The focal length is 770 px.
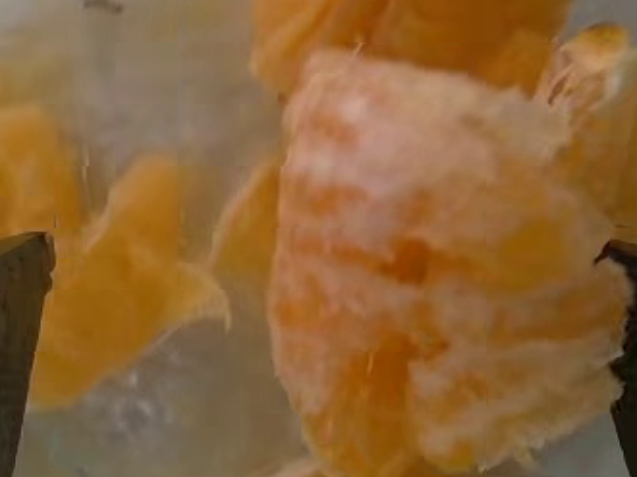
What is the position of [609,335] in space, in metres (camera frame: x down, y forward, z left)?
(0.010, 0.085, -0.030)

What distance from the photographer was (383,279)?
0.080m

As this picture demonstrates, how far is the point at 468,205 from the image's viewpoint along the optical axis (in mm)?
76

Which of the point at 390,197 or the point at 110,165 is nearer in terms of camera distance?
the point at 390,197

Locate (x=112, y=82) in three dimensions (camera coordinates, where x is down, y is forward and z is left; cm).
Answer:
(-2.5, 12.1, 3.3)

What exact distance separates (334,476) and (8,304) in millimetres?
42

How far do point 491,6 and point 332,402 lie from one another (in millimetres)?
53

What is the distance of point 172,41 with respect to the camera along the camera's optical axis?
0.396 feet

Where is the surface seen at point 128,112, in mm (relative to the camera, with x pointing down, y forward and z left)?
(-20, 121, 31)

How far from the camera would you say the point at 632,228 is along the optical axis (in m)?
0.098

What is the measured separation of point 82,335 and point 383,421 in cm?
5.0

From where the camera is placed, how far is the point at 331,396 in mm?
84

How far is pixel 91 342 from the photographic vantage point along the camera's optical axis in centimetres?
11.1

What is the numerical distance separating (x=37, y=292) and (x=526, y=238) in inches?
2.44

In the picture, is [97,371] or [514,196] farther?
[97,371]

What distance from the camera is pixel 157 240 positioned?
4.30 inches

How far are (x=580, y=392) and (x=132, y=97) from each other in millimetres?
78

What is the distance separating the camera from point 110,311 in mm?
110

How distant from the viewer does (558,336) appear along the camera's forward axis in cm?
8.2

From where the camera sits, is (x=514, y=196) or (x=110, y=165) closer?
(x=514, y=196)
